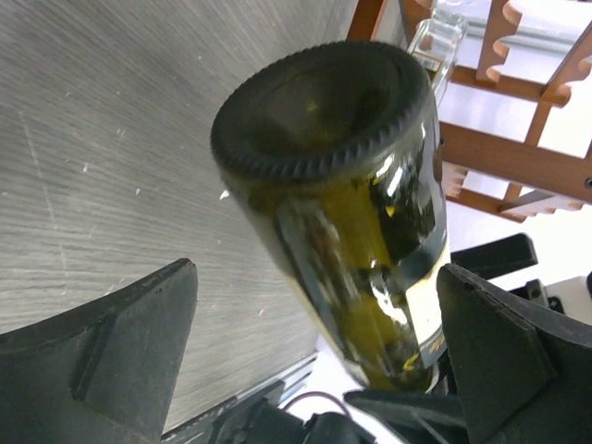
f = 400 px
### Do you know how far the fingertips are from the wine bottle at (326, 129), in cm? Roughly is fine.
5

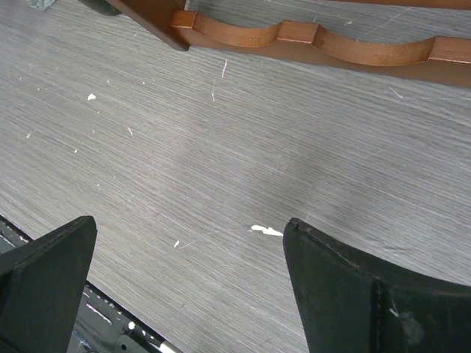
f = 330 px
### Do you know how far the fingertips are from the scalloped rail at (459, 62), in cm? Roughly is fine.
19

